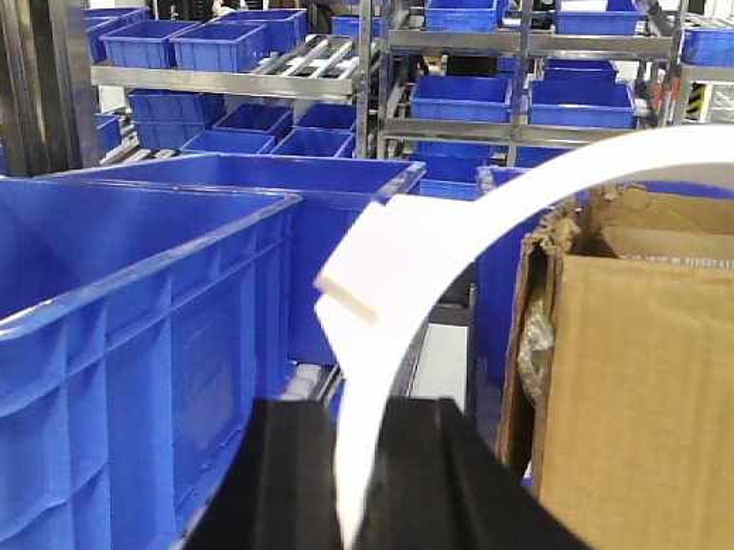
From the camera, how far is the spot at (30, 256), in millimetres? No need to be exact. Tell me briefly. Depth: 656 mm.
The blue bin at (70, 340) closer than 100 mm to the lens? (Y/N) N
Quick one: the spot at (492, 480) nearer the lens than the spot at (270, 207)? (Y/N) Y
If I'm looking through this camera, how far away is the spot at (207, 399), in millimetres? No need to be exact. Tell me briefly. 450 mm or so.
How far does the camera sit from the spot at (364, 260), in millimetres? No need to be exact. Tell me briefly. Estimated at 114 mm.
